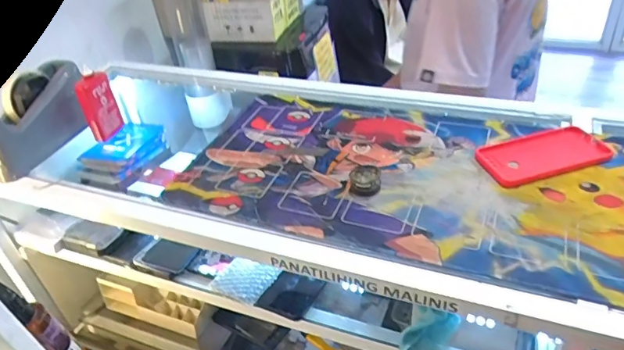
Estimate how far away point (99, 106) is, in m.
0.723
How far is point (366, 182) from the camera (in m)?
0.597
